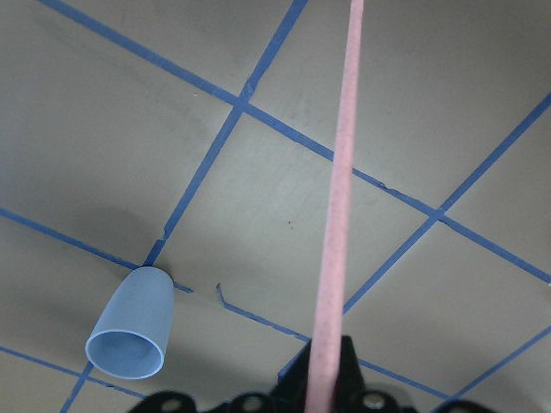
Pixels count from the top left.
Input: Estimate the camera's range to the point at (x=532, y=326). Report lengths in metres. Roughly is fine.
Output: 0.59 metres.
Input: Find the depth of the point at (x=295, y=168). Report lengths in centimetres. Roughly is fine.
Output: 46 centimetres.
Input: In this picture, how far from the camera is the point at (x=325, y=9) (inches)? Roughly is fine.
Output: 15 inches.
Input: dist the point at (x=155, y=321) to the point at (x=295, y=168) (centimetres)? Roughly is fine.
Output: 21 centimetres.
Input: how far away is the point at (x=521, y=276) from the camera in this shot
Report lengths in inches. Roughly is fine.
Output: 21 inches.
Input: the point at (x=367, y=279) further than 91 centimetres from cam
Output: No.
